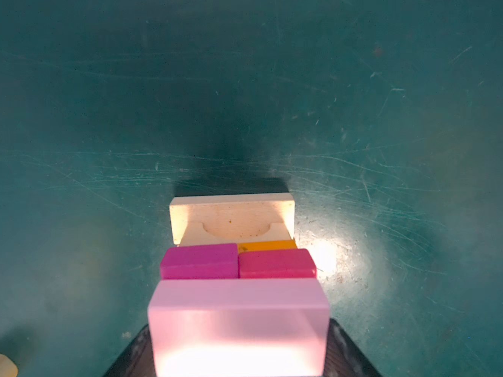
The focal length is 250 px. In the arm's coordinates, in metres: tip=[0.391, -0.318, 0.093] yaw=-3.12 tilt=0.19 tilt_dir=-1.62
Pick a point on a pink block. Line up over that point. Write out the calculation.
Pink block: at (229, 328)
Spot straight below the gripper: (236, 334)
Offset right in the image ≈ -0.002 m
Offset up in the image ≈ 0.009 m
Image right, in the arm's axes = (cos(yaw), sin(yaw)) = (cos(-3.12), sin(-3.12)) = (-1.000, -0.022)
Image up, in the arm's axes = (-sin(yaw), cos(yaw)) = (0.022, -1.000)
Move = offset right * image right + offset up * image up = -0.002 * (-1.000, -0.022) + 0.009 * (0.022, -1.000) = (0.002, -0.009) m
Goal = tip + move = (0.391, -0.318) + (0.002, -0.009) = (0.393, -0.327) m
Length of the move = sqrt(0.002^2 + (-0.009)^2) = 0.009 m
Lined up to begin with (within 0.02 m)? 0.009 < 0.02, so yes
